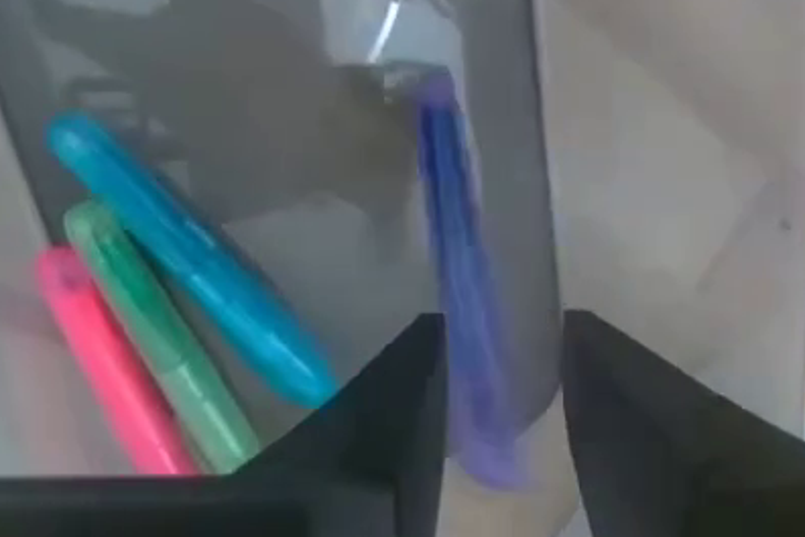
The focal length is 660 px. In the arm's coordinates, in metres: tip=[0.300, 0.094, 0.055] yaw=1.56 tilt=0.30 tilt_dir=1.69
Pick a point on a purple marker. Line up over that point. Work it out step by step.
Purple marker: at (460, 243)
Where the gripper would land: (407, 218)
Error right in the picture ~ 0.014 m
Error up in the picture ~ -0.007 m
Picture right, in the arm's axes = (cos(yaw), sin(yaw)) = (cos(1.56), sin(1.56)) = (0.011, 1.000)
Picture up, in the arm's axes = (-sin(yaw), cos(yaw)) = (-1.000, 0.011)
Move = error right * picture right + error up * picture up = 0.014 * (0.011, 1.000) + (-0.007) * (-1.000, 0.011) = (0.007, 0.014) m
Goal = tip + move = (0.300, 0.094) + (0.007, 0.014) = (0.307, 0.108) m
Length of the move = sqrt(0.007**2 + 0.014**2) = 0.016 m
Lined up to begin with (within 0.02 m)? 0.016 < 0.02, so yes
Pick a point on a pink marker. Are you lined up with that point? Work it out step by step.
Pink marker: at (104, 354)
Where the gripper would land: (407, 218)
Error right in the picture ~ -0.074 m
Error up in the picture ~ -0.025 m
Picture right, in the arm's axes = (cos(yaw), sin(yaw)) = (cos(1.56), sin(1.56)) = (0.011, 1.000)
Picture up, in the arm's axes = (-sin(yaw), cos(yaw)) = (-1.000, 0.011)
Move = error right * picture right + error up * picture up = -0.074 * (0.011, 1.000) + (-0.025) * (-1.000, 0.011) = (0.024, -0.074) m
Goal = tip + move = (0.300, 0.094) + (0.024, -0.074) = (0.324, 0.020) m
Length of the move = sqrt(0.024**2 + (-0.074)**2) = 0.078 m
Lined up (within 0.02 m)? 0.078 >= 0.02, so no
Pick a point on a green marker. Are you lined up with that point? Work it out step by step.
Green marker: at (175, 344)
Where the gripper would land: (407, 218)
Error right in the picture ~ -0.058 m
Error up in the picture ~ -0.024 m
Picture right, in the arm's axes = (cos(yaw), sin(yaw)) = (cos(1.56), sin(1.56)) = (0.011, 1.000)
Picture up, in the arm's axes = (-sin(yaw), cos(yaw)) = (-1.000, 0.011)
Move = error right * picture right + error up * picture up = -0.058 * (0.011, 1.000) + (-0.024) * (-1.000, 0.011) = (0.023, -0.058) m
Goal = tip + move = (0.300, 0.094) + (0.023, -0.058) = (0.323, 0.036) m
Length of the move = sqrt(0.023**2 + (-0.058)**2) = 0.062 m
Lined up (within 0.02 m)? 0.062 >= 0.02, so no
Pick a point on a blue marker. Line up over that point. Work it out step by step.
Blue marker: at (186, 253)
Where the gripper would land: (407, 218)
Error right in the picture ~ -0.053 m
Error up in the picture ~ -0.002 m
Picture right, in the arm's axes = (cos(yaw), sin(yaw)) = (cos(1.56), sin(1.56)) = (0.011, 1.000)
Picture up, in the arm's axes = (-sin(yaw), cos(yaw)) = (-1.000, 0.011)
Move = error right * picture right + error up * picture up = -0.053 * (0.011, 1.000) + (-0.002) * (-1.000, 0.011) = (0.001, -0.053) m
Goal = tip + move = (0.300, 0.094) + (0.001, -0.053) = (0.301, 0.041) m
Length of the move = sqrt(0.001**2 + (-0.053)**2) = 0.053 m
Lined up to begin with (within 0.02 m)? 0.053 >= 0.02, so no
